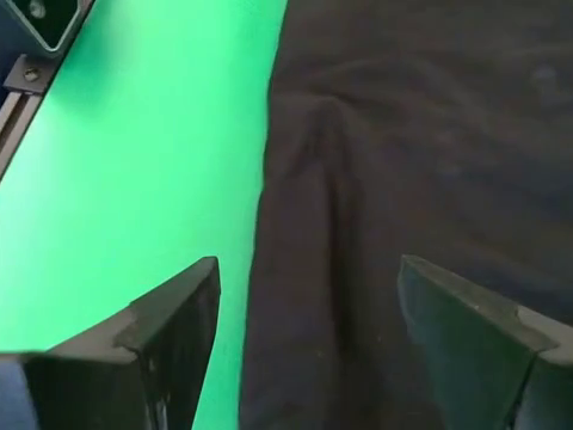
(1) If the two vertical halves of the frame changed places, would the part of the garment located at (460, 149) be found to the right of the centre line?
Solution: no
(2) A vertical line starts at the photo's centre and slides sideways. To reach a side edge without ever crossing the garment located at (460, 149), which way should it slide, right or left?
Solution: left
